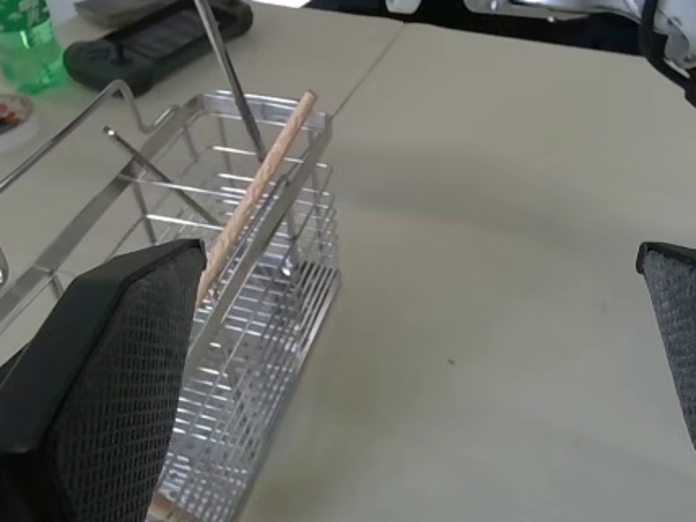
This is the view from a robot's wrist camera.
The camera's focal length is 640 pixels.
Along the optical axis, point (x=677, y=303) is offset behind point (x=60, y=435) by 1.2 inches.
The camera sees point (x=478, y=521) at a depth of 12.2 inches.
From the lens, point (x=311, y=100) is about 7.9 inches away.
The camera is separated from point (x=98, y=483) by 2.7 inches.
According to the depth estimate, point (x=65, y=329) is 2.7 inches from the camera.
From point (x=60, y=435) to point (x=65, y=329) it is 0.5 inches.
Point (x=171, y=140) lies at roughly 12.2 inches from the camera.
